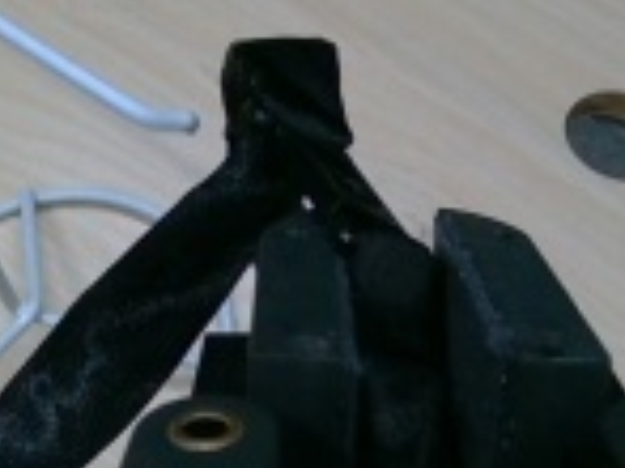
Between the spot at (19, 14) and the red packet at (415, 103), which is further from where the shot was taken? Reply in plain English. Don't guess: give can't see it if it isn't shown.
can't see it
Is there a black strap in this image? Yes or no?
Yes
